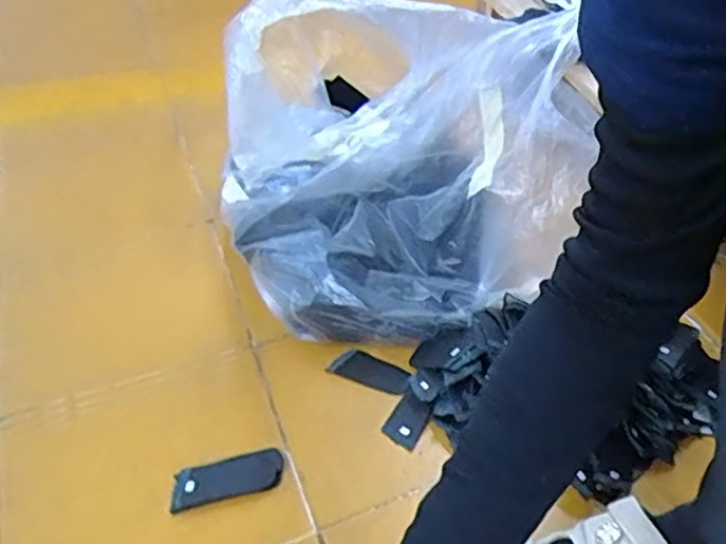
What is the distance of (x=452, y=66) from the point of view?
2.011 ft

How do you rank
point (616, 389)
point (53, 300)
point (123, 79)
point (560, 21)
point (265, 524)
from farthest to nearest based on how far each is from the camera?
point (123, 79)
point (53, 300)
point (560, 21)
point (265, 524)
point (616, 389)

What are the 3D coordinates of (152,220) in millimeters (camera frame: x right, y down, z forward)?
(-222, -57, 846)

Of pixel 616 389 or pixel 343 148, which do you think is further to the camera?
pixel 343 148

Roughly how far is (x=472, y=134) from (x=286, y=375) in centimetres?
26.7

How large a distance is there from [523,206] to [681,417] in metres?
0.226

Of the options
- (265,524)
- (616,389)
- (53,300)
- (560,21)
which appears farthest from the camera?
(53,300)

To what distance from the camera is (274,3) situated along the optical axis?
0.597 meters

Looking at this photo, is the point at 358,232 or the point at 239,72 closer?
the point at 239,72

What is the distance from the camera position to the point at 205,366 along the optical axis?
0.659 metres

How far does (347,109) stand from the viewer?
90.2cm

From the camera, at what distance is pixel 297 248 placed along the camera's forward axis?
0.664m

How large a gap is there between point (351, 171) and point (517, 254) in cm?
16.4

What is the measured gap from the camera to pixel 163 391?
0.633 metres

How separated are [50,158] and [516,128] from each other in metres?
0.615

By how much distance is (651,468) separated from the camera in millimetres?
538

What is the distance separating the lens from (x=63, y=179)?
96.2 centimetres

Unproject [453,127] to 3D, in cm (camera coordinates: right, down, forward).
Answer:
(8.1, -12.8, 61.8)

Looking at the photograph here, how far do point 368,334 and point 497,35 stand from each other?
288mm

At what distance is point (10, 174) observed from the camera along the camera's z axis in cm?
93.7

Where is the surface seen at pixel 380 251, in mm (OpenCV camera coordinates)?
(20, -19, 662)

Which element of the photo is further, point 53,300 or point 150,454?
point 53,300

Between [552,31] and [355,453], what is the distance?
399 mm
